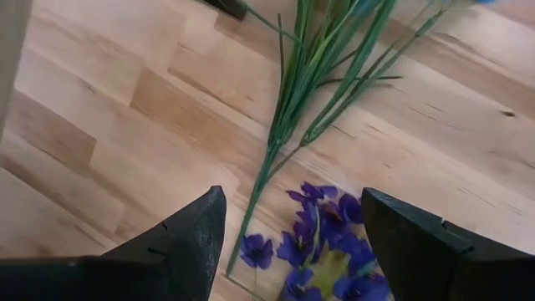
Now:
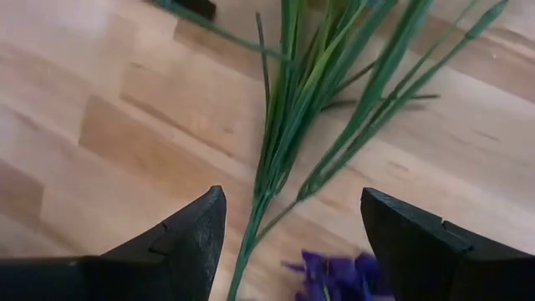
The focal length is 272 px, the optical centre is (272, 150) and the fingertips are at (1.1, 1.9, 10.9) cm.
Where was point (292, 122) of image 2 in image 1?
[299, 90]
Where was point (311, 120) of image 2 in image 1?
[311, 90]
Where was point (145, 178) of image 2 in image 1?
[182, 135]
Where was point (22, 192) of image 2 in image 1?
[76, 144]
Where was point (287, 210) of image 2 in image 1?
[288, 157]
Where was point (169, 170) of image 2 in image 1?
[201, 129]
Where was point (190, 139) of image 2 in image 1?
[220, 104]
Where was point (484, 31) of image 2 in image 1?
[427, 32]
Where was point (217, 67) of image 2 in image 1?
[245, 50]
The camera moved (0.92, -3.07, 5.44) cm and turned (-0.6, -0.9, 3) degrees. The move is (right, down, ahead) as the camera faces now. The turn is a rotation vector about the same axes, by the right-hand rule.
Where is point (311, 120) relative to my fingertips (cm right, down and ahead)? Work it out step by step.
Match in image 1: (311, 90)
Lens distortion: small
Corrected for the turn = (311, 90) rotated by (0.6, 0.9, -3) degrees = (312, 85)
Parallax in y = 85 − 120 = -35 px
Pixels from centre = 85 − 150 = -65 px
Depth = (focal length × move down − pixels from centre × move ahead) / parallax = (272 × (-3.07) − (-65) × 5.44) / (-35) = (-835.04 − (-353.6)) / (-35) = -481.44 / (-35) = 13.8 cm
Right of the camera = (x − centre x) × depth / focal length = (311 − 272) × 13.8 / 272 = 2.0 cm
Down from the camera = (y − centre y) × depth / focal length = (120 − 150) × 13.8 / 272 = -1.5 cm
Offset = (right, down, depth) − fingertips = (2.0, -1.5, 13.8) − (1.1, 1.9, 10.9) = (0.9, -3.4, 2.9) cm
If I closed now, would that point be between the fingertips? no
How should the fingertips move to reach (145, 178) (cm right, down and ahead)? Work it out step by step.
Match in image 1: (182, 135)
Lens distortion: small
Corrected for the turn = (182, 135) rotated by (0.6, 0.9, -3) degrees = (186, 137)
Parallax in x = 186 − 145 = 41 px
Pixels from centre = 186 − 272 = -86 px
Depth = (focal length × move right − pixels from centre × move ahead) / parallax = (272 × 0.92 − (-86) × 5.44) / 41 = (250.24 − (-467.84)) / 41 = 718.08 / 41 = 17.5 cm
Right of the camera = (x − centre x) × depth / focal length = (145 − 272) × 17.5 / 272 = -8.2 cm
Down from the camera = (y − centre y) × depth / focal length = (178 − 150) × 17.5 / 272 = 1.8 cm
Offset = (right, down, depth) − fingertips = (-8.2, 1.8, 17.5) − (1.1, 1.9, 10.9) = (-9.3, -0.1, 6.6) cm
If I closed now, would that point be between the fingertips? no
